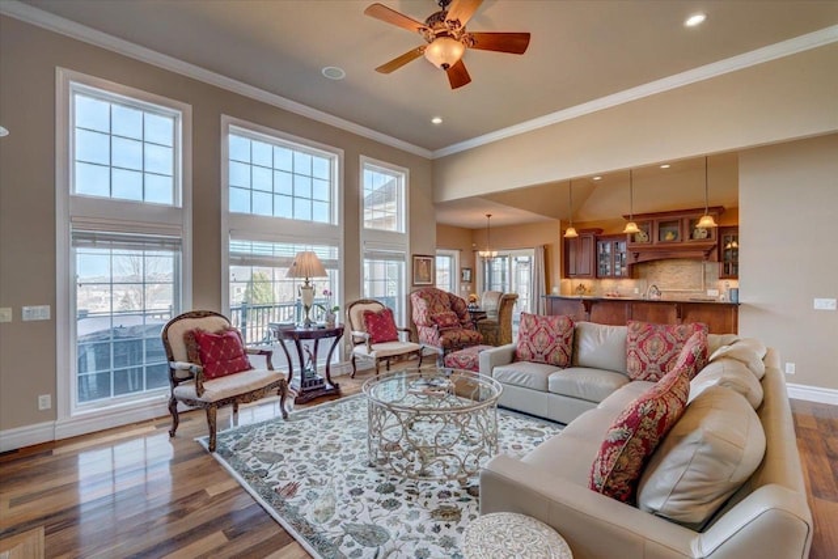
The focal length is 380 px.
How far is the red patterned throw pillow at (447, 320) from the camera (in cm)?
560.4
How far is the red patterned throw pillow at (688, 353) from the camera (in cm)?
245.7
